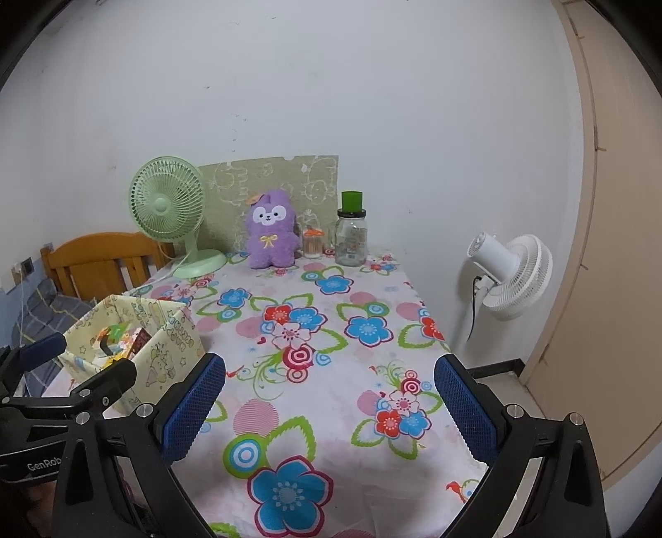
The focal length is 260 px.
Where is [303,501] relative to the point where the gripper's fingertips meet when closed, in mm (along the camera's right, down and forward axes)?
(-25, 170, 46)

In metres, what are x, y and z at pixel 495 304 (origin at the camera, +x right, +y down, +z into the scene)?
(0.497, 0.063, 0.641)

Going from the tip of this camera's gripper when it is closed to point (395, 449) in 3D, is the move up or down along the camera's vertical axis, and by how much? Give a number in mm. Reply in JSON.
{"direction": "down", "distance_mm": 142}

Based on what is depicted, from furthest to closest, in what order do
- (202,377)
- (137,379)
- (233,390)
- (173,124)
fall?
(173,124)
(233,390)
(137,379)
(202,377)

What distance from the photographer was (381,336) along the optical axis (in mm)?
407

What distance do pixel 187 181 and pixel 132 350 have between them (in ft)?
1.33

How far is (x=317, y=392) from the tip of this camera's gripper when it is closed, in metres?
0.20

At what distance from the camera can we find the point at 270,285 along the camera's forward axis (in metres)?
0.56

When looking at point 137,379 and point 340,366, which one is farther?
point 340,366

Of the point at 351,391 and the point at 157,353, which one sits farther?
the point at 351,391

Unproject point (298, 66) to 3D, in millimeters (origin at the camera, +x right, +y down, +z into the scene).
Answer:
(-87, -617, 527)

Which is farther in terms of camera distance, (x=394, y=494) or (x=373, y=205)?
(x=373, y=205)

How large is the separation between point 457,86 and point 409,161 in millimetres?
327

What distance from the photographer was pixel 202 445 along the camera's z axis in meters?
0.22

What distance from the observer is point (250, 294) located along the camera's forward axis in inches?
20.93

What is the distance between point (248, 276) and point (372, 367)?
40.4 cm

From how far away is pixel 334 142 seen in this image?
64.4cm

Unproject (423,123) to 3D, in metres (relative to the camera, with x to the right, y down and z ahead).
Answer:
(0.283, -0.477, 0.611)

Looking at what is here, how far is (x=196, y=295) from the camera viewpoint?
53.2 centimetres

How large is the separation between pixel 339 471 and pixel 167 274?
25.60 inches

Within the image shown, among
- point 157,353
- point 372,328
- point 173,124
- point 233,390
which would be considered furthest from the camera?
point 173,124

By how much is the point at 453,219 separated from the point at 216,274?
73.9 centimetres

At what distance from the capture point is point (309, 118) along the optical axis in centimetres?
60.9

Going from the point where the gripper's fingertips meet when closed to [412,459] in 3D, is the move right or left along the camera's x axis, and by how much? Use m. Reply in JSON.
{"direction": "right", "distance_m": 0.088}

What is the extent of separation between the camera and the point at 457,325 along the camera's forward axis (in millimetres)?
942

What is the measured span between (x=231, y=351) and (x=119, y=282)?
0.81m

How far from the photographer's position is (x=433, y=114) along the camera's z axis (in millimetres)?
596
